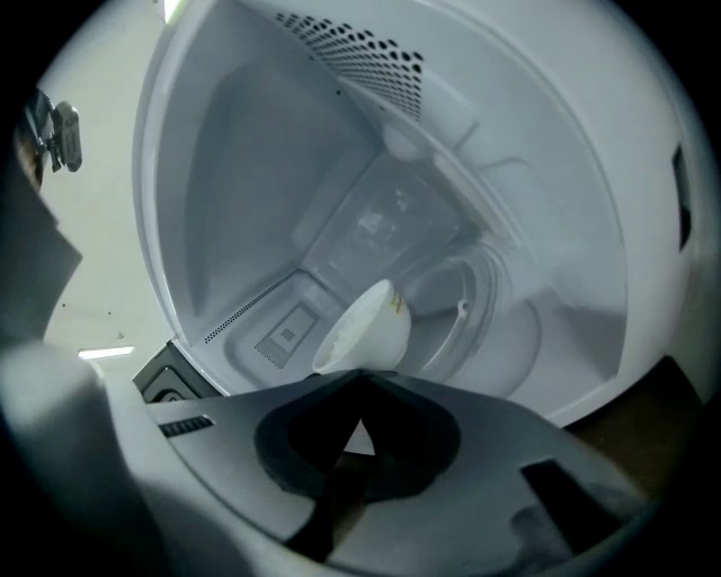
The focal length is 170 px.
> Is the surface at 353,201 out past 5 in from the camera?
Yes.
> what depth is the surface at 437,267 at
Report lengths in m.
Around 0.20 m.
